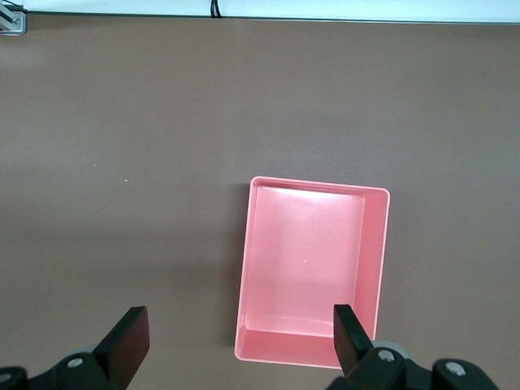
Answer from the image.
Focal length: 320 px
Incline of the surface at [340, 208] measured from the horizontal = 1°
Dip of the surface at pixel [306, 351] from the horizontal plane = 88°
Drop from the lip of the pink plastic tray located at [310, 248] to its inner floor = 0.09 m
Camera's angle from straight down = 1°
